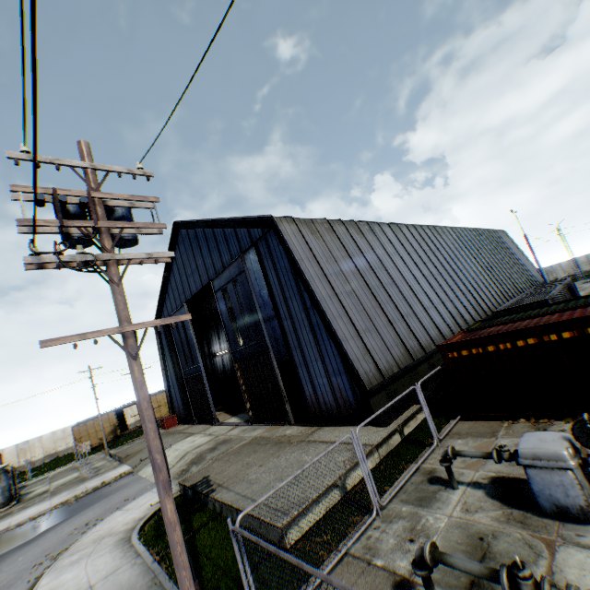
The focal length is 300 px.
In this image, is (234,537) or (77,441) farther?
(77,441)

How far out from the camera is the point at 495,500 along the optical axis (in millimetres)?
6848

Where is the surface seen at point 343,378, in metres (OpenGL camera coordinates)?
(2.26, -3.89, -13.75)

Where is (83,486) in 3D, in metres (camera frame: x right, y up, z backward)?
(-14.66, -13.25, -20.44)

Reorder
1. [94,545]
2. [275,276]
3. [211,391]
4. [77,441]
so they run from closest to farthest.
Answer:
[94,545] → [275,276] → [211,391] → [77,441]

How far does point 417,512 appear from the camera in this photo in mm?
7293

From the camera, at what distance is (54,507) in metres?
18.2

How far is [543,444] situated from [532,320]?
6.83m

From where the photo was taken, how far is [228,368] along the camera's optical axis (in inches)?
1474

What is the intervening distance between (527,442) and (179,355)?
27425 millimetres

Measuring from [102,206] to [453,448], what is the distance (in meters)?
9.89

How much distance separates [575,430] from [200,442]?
19.8 m

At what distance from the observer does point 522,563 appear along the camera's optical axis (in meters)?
3.71

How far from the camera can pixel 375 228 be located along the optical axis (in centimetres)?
2159

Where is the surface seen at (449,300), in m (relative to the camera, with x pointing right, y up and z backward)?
(11.38, -0.44, -21.75)

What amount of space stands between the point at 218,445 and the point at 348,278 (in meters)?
12.4

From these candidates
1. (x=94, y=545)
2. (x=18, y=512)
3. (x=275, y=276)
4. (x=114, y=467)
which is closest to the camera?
(x=94, y=545)

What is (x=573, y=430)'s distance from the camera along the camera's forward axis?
5.75 m

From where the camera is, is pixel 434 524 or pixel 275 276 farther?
pixel 275 276

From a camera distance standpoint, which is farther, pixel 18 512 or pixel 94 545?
pixel 18 512

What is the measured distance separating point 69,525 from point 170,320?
16.4m

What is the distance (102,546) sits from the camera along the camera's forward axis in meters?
10.9

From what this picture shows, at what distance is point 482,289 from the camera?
27.1 metres
